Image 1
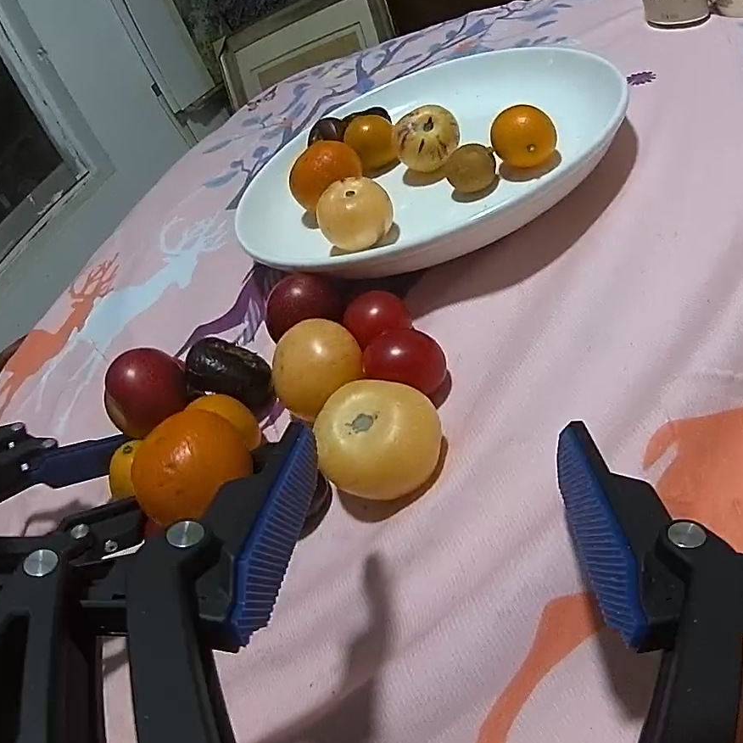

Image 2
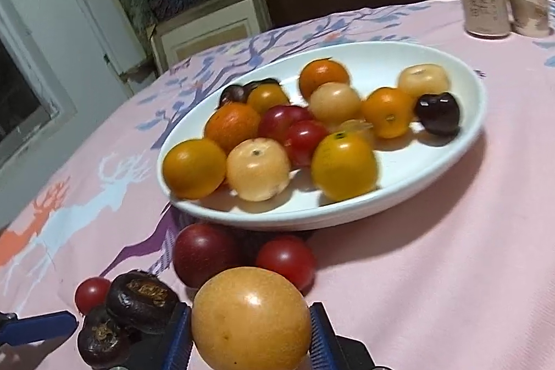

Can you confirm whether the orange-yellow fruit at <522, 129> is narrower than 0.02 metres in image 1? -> no
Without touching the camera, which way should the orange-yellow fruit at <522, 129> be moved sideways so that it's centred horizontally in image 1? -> left
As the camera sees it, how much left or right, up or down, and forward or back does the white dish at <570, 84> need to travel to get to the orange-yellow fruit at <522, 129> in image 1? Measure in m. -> left by 0.045 metres / down by 0.058 metres / back by 0.066 metres
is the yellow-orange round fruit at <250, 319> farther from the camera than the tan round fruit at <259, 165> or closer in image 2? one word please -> closer
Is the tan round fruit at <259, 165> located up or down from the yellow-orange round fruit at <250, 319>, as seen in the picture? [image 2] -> up
